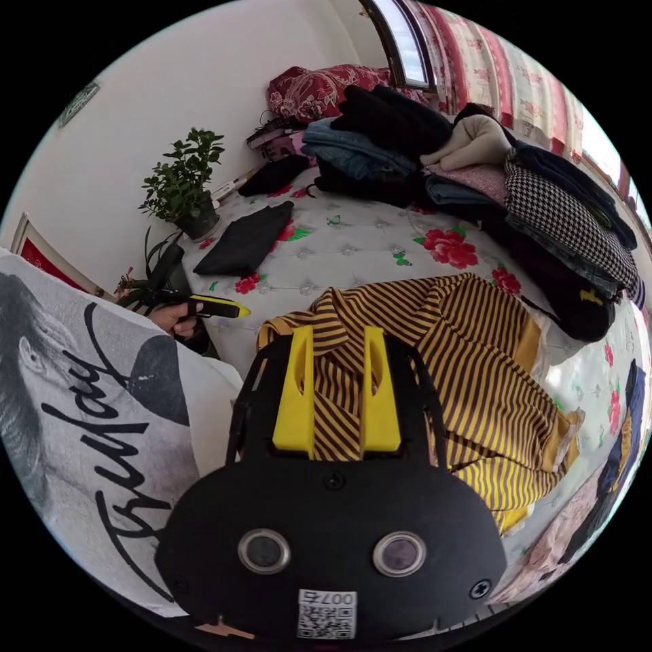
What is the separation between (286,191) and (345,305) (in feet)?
2.312

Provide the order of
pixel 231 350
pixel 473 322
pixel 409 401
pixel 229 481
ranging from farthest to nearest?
pixel 231 350, pixel 473 322, pixel 409 401, pixel 229 481

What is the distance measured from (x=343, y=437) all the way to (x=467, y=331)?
0.930 ft

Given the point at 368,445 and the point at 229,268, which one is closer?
the point at 368,445

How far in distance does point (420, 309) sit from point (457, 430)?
22.2cm

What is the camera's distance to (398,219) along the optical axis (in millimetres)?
469

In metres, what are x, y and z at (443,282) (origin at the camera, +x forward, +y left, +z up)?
(0.328, -0.232, 0.097)

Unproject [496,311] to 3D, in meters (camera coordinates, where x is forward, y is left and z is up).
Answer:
(0.280, -0.333, 0.040)

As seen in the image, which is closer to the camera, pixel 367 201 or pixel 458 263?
pixel 458 263

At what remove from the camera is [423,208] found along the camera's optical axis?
0.472 meters

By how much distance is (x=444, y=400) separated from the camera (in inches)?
10.17

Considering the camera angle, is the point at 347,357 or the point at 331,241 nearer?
the point at 347,357

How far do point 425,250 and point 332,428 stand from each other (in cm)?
43.7

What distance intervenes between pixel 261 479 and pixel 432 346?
324 millimetres

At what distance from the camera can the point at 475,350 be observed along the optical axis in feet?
0.882

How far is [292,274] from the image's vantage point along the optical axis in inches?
18.00

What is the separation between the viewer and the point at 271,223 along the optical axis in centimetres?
53.8

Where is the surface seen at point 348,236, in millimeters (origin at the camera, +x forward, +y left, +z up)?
(475, -58, 258)

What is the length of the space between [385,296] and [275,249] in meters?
0.360

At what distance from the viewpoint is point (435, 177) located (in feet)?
1.271

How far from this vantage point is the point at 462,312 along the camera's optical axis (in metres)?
0.304

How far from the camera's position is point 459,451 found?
22.2cm

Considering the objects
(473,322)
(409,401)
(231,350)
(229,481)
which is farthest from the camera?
(231,350)
